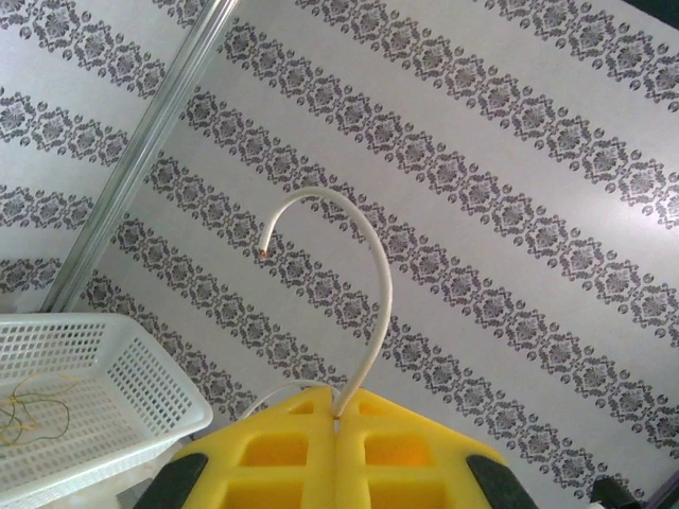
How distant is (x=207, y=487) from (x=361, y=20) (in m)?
0.739

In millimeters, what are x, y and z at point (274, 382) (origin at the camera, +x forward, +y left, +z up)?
(735, 102, -219)

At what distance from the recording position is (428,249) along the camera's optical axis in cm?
66.6

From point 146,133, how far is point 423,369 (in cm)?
62.7

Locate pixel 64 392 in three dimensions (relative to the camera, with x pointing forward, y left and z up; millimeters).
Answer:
(628, 408, -205)

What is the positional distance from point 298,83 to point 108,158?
35.4cm

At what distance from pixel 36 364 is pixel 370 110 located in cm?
64.1

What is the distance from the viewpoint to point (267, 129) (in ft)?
2.335

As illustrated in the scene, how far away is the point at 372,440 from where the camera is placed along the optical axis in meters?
0.071

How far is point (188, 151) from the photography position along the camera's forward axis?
0.747 metres

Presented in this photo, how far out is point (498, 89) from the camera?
62.9 cm

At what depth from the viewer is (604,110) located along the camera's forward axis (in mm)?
600

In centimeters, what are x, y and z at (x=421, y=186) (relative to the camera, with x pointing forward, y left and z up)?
(66.2, -14.1, 11.4)

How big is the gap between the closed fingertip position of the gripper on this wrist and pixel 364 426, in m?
0.022

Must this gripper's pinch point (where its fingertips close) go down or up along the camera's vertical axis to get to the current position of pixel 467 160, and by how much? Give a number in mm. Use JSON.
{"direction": "up", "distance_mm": 185}

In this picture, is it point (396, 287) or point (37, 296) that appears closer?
point (396, 287)

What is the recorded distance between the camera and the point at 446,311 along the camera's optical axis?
26.19 inches

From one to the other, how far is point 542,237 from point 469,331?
0.596 ft

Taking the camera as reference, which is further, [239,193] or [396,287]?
[239,193]

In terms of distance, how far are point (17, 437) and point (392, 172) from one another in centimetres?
63.5

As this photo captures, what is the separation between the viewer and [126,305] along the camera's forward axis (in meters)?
0.793

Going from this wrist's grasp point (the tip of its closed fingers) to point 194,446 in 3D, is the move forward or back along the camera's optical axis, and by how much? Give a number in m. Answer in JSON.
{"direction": "back", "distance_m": 0.027}

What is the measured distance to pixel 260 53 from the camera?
0.706 metres

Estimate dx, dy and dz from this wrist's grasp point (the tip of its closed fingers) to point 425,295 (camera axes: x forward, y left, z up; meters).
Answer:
(0.577, -0.149, -0.026)

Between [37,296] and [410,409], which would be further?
[37,296]
